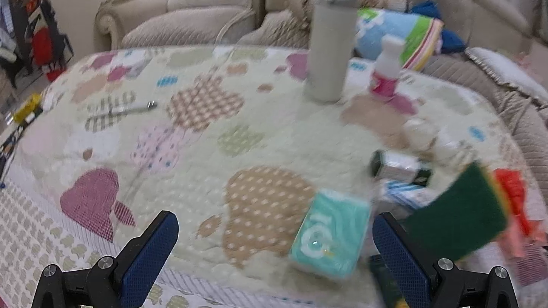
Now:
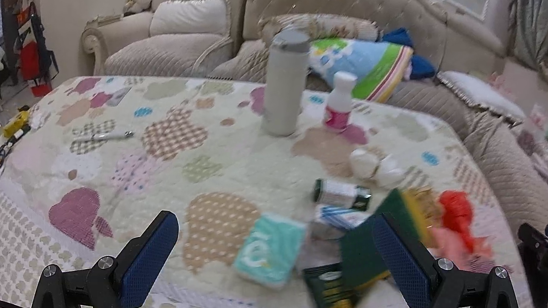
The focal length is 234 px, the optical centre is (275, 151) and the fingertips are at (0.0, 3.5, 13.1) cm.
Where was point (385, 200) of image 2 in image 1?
[462, 175]
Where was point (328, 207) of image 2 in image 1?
[393, 182]
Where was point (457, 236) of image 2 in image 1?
[515, 218]
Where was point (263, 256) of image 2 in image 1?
[324, 243]
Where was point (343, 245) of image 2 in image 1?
[411, 226]
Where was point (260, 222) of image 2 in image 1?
[319, 201]
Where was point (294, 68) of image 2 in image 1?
[343, 27]
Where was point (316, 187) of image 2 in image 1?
[375, 160]
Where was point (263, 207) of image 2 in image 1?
[316, 182]
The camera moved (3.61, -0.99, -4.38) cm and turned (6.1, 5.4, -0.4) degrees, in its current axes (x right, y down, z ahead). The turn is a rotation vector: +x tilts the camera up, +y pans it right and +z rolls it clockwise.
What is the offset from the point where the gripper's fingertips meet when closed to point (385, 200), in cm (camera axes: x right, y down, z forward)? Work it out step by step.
Match in image 1: (462, 175)
Lens distortion: too large to triangulate
Estimated depth ≈ 20.2 cm
Right of the camera ≈ 10.5 cm
Down from the camera ≈ 4.7 cm
Offset = (right, down, depth) - fingertips = (10.5, 4.7, 20.2) - (0.0, 3.5, 13.1) = (10.5, 1.2, 7.1) cm
Would the fingertips close on that exact spot? no
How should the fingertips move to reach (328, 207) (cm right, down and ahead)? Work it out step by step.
Match in image 1: (393, 182)
Lens distortion: too large to triangulate
Estimated depth ≈ 26.0 cm
Right of the camera ≈ 6.1 cm
Down from the camera ≈ 6.5 cm
Offset = (right, down, depth) - fingertips = (6.1, 6.5, 26.0) - (0.0, 3.5, 13.1) = (6.1, 3.0, 12.9) cm
Would the fingertips close on that exact spot? no
